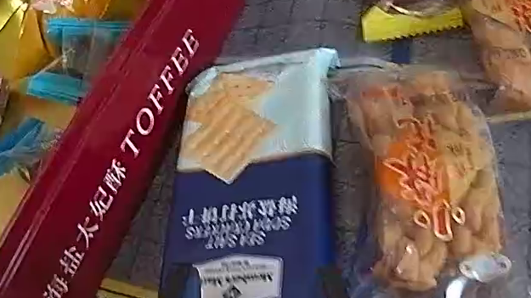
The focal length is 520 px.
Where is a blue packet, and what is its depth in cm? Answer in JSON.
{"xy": [253, 171], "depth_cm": 17.4}
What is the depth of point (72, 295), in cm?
17.0
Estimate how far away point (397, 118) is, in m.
0.161
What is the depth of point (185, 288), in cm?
10.7
